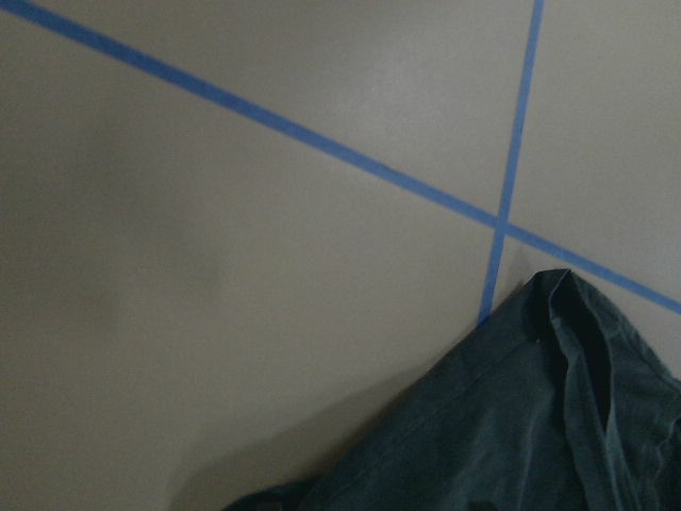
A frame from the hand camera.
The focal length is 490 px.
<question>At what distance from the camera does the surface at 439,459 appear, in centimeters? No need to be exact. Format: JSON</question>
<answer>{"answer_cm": 30}</answer>
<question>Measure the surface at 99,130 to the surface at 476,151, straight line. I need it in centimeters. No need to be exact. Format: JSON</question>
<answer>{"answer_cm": 24}</answer>
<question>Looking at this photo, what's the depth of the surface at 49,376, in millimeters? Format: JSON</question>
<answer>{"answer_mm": 228}</answer>
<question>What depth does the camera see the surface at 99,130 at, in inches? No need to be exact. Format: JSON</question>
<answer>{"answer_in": 10}</answer>
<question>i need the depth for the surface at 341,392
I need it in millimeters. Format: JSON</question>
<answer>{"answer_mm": 285}</answer>
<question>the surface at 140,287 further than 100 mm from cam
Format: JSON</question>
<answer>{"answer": true}</answer>
